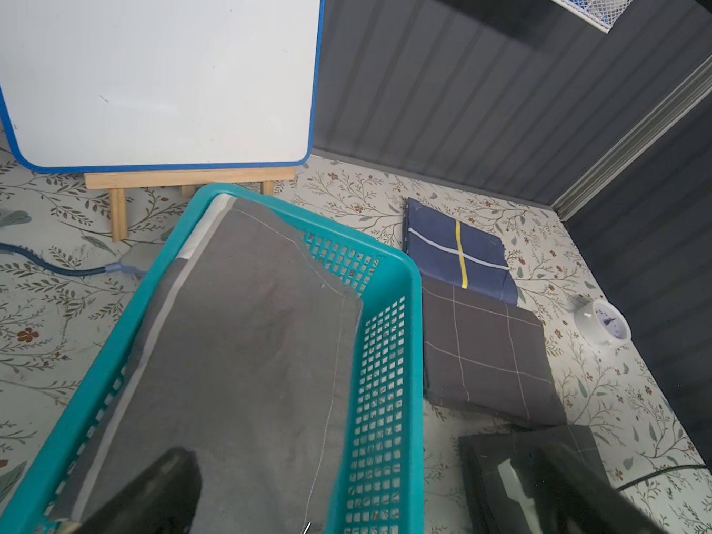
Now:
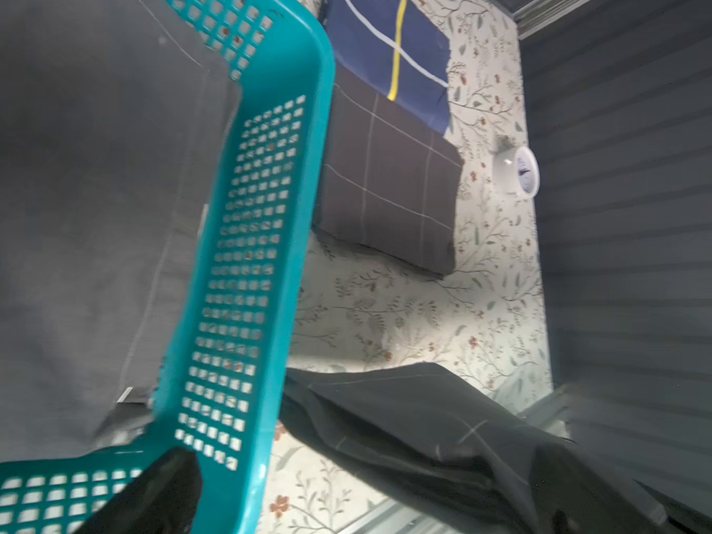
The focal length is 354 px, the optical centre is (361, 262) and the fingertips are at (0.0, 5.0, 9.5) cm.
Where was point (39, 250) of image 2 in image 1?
[267, 411]
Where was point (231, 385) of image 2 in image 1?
[381, 533]
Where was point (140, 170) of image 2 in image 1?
[316, 357]
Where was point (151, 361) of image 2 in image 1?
[323, 498]
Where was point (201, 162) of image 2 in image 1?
[345, 349]
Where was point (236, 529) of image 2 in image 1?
out of view
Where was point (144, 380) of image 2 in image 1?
[319, 517]
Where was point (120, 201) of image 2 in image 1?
[307, 376]
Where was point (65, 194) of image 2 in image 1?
[282, 375]
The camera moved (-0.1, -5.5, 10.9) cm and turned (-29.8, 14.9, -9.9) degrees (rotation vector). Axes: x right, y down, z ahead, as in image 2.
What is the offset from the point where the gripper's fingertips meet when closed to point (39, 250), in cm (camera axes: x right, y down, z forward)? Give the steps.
In image 1: (267, 411)
Lens distortion: small
Without the rotation = (267, 411) rotated by (29.8, -14.9, 9.9) degrees = (157, 197)
Shift in x = 157 − 39 = 118 px
Pixels from centre = 157 − 361 = -204 px
Depth = (focal length × move right − pixels from centre × move ahead) ÷ shift = (354 × (-0.1) − (-204) × 10.9) ÷ 118 = (-35.4 − (-2223.6)) ÷ 118 = 2188.2 ÷ 118 = 18.5 cm
Right of the camera = (x − centre x) × depth ÷ focal length = (39 − 361) × 18.5 ÷ 354 = -16.8 cm
Down from the camera = (y − centre y) × depth ÷ focal length = (250 − 262) × 18.5 ÷ 354 = -0.6 cm
Offset = (right, down, depth) − fingertips = (-16.8, -0.6, 18.5) − (0.0, 5.0, 9.5) = (-16.8, -5.6, 9.0) cm
Is that point where the fingertips would close? no
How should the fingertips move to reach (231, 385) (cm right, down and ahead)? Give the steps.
In image 1: (381, 533)
Lens distortion: small, but non-square pixels can throw off triangulation
Depth by eye ≈ 23.7 cm
Right of the camera ≈ -8.7 cm
Down from the camera ≈ 7.7 cm
Offset = (right, down, depth) − fingertips = (-8.7, 7.7, 23.7) − (0.0, 5.0, 9.5) = (-8.7, 2.7, 14.2) cm
Is that point where the fingertips would close? no
